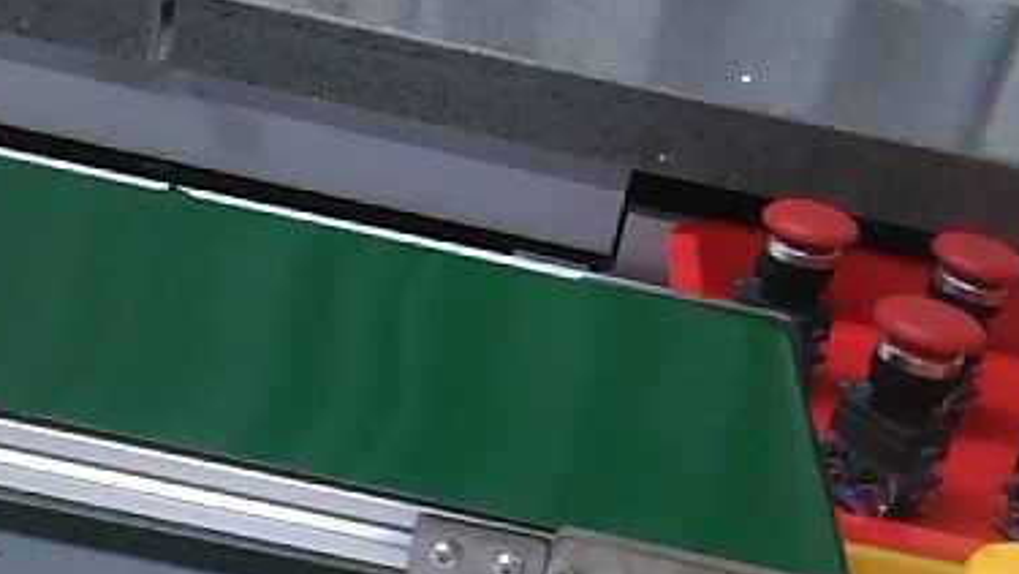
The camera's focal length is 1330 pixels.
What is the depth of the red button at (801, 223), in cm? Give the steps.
Physical size: about 3.6 cm
Edge pixels: (765, 213), (857, 239)
Apparent size = sqrt((857 - 765)^2 + (239 - 213)^2) = 96 px
Distance from the camera = focal length * physical size / apparent size = 1330 * 3.6 / 96 = 49.9 cm
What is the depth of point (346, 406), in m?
0.359
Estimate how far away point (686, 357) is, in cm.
42.3
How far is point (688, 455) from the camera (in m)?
0.370
